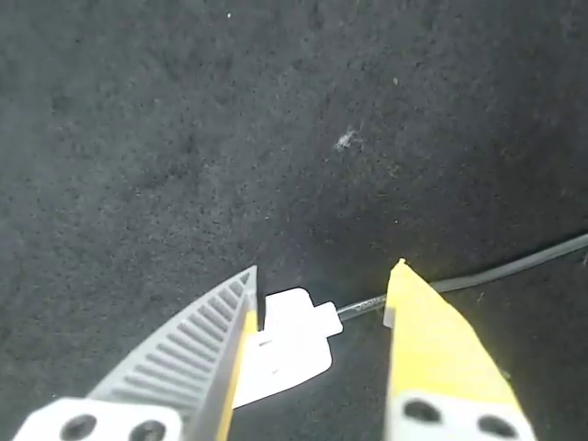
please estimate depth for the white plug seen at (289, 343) ~15.4 cm.
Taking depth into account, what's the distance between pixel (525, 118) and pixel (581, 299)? ~7.6 cm.
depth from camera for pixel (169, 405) ~7.8 cm.
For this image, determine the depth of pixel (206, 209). ~15.0 cm.
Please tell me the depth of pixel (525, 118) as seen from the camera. ~14.4 cm.
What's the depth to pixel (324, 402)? ~17.3 cm.
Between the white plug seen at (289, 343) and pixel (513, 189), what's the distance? ~9.8 cm.
